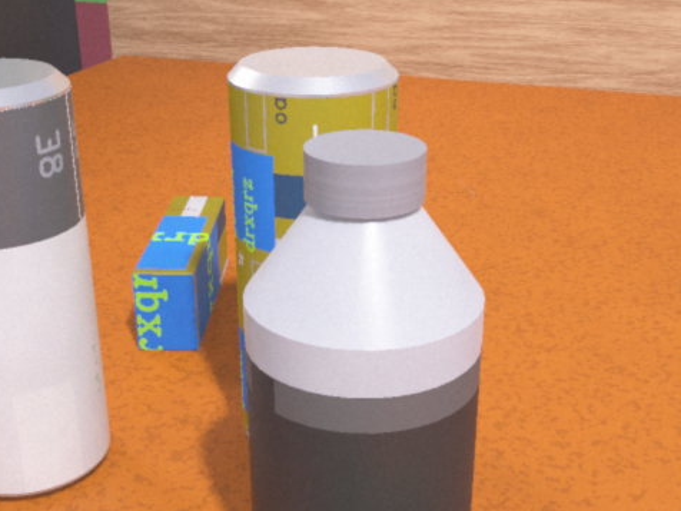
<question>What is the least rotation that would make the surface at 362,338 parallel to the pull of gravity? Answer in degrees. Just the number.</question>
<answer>35</answer>
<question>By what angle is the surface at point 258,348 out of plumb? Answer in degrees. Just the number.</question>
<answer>0</answer>
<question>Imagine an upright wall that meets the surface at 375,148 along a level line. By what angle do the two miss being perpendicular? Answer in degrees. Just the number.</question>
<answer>0</answer>
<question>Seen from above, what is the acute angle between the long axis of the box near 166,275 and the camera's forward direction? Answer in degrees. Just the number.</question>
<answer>2</answer>
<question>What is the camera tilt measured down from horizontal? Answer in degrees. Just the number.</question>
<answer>23</answer>
